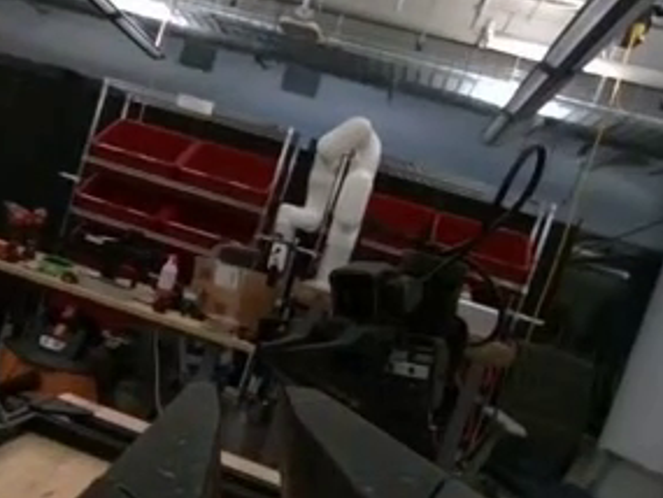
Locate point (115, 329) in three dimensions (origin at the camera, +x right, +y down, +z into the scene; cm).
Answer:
(-86.3, 31.9, 290.5)

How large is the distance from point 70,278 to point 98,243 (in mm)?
402

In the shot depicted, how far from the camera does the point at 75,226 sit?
11.234 feet

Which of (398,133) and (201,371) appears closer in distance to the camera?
(201,371)

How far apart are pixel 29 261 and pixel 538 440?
81.93 inches

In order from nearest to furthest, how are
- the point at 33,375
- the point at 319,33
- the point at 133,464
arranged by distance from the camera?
1. the point at 133,464
2. the point at 33,375
3. the point at 319,33

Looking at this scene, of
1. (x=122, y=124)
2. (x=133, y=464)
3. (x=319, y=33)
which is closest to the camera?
(x=133, y=464)

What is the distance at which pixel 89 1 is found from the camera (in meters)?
4.153

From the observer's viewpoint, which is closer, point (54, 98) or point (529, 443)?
point (529, 443)

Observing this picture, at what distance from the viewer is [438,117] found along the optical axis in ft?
14.583

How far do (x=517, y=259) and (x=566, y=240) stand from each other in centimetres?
67.0

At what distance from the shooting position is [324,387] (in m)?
0.594

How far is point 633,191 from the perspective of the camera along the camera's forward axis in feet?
14.422

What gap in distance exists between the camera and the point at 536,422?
2.971m

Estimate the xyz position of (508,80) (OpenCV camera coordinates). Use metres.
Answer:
(0.900, -0.883, 4.260)

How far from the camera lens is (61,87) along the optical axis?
365.2 centimetres

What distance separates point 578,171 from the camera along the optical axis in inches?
172.68

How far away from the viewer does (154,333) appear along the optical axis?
289.0 centimetres

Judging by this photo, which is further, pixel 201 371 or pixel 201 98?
pixel 201 98

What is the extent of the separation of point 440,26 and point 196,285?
1768mm

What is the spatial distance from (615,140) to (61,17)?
3106 millimetres

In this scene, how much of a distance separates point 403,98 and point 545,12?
2.972 ft

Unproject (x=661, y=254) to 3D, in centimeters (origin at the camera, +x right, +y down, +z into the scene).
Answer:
(171.8, 4.1, 438.5)
